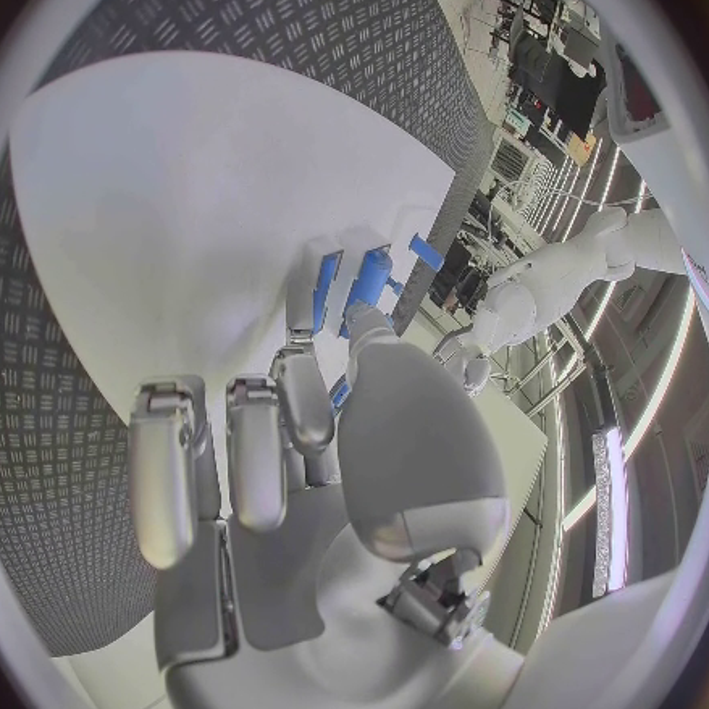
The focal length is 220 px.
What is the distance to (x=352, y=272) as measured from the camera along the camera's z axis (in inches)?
5.78

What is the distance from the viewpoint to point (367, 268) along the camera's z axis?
14.6 centimetres

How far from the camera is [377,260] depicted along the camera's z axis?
14.4 cm

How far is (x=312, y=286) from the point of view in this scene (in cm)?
12.4
